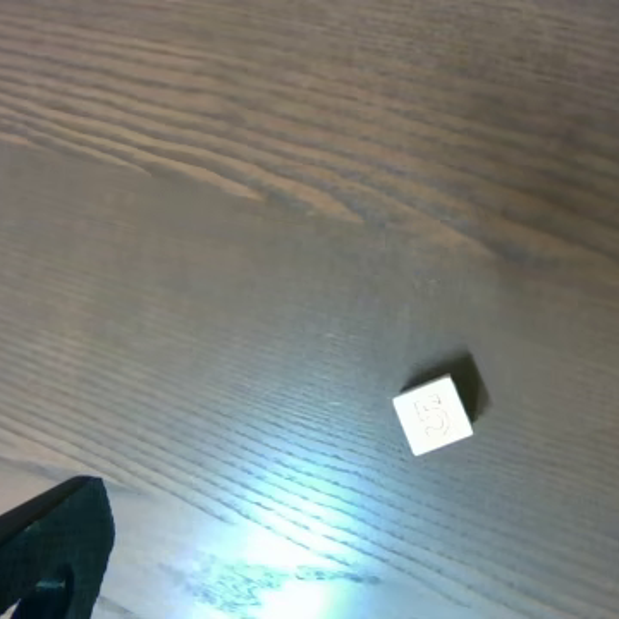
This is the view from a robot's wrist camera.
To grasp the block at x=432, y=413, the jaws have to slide right.
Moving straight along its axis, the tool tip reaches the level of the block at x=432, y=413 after 0.15 metres.
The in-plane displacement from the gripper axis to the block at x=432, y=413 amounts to 0.03 metres to the right and 0.09 metres down.
